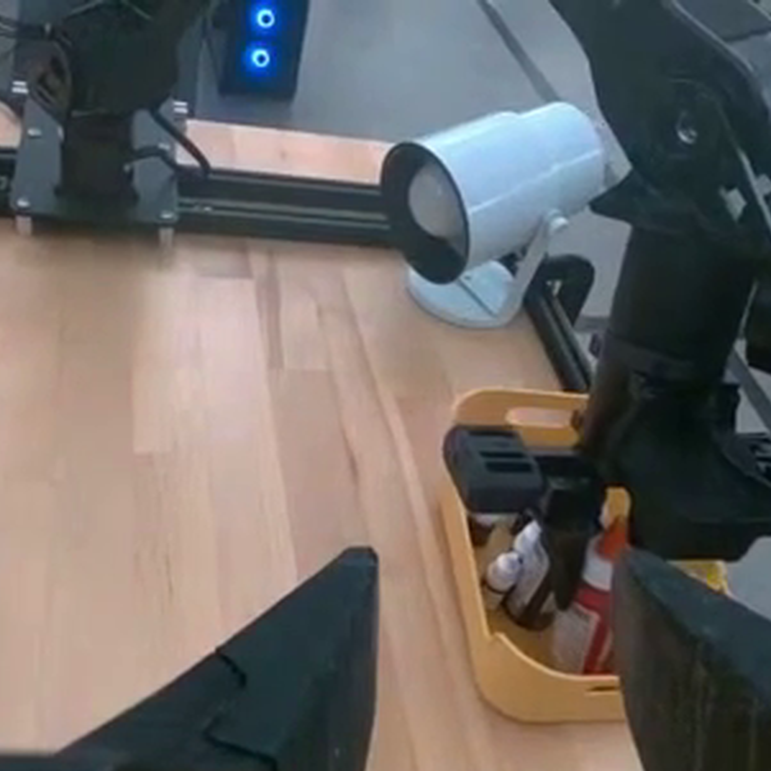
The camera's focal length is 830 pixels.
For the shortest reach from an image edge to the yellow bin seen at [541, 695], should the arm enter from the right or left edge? right
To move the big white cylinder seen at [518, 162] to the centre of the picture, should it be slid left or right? left
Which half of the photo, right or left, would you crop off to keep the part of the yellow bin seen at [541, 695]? left
